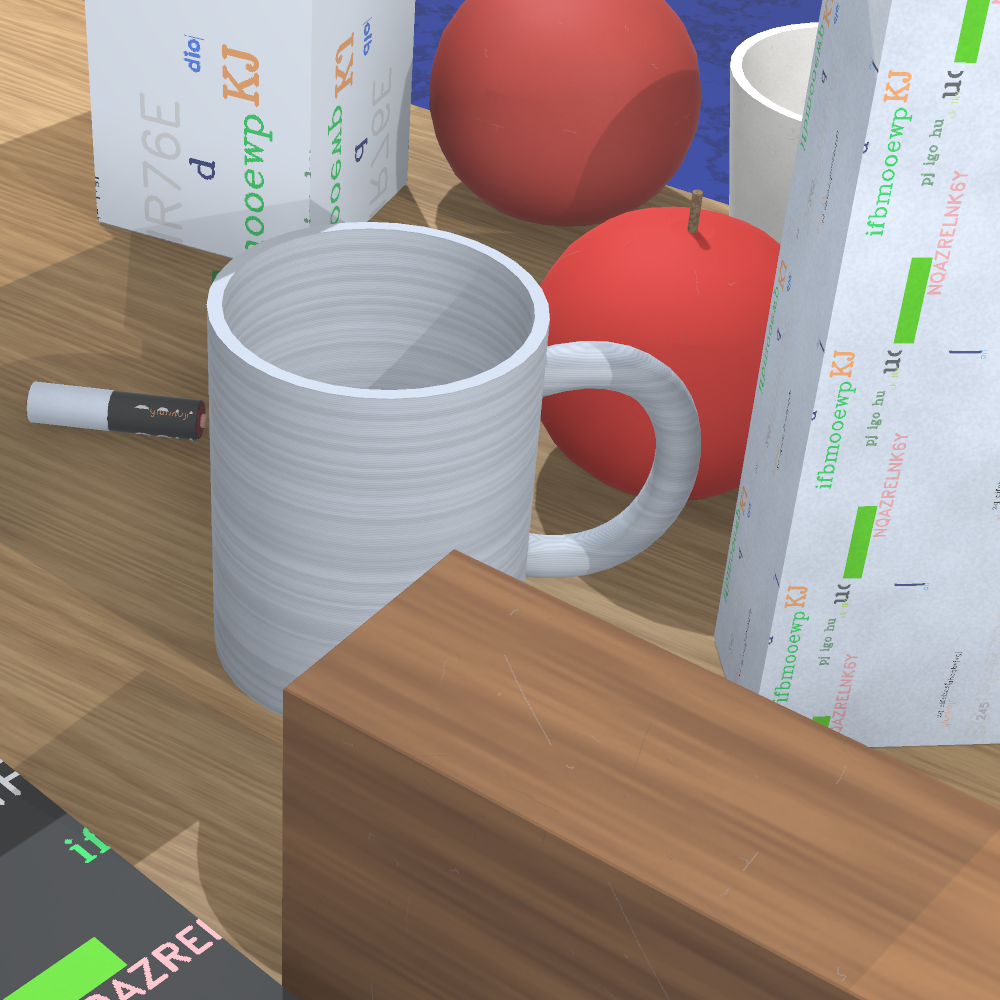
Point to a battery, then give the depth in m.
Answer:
[116,411], 0.504 m

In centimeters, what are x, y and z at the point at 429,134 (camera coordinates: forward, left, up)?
(66.2, 2.3, 12.1)

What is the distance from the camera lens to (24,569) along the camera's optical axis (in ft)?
1.523

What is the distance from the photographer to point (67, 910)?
0.362 m

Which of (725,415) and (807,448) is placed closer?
(807,448)

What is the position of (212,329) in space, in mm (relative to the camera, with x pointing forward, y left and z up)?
(393, 57, 34)

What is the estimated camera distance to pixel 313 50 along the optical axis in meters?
0.538

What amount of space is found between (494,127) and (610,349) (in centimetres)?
17.7

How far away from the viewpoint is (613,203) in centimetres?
58.9

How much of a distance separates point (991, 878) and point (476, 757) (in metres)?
0.080

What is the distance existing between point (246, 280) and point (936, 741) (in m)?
0.179

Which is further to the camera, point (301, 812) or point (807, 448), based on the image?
point (807, 448)

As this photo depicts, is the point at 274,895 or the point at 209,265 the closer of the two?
the point at 274,895

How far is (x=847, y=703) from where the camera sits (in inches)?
16.72

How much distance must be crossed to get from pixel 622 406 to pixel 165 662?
120 millimetres

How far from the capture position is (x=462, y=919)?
325 mm

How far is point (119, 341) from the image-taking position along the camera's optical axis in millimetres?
546

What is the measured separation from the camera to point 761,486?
16.38 inches
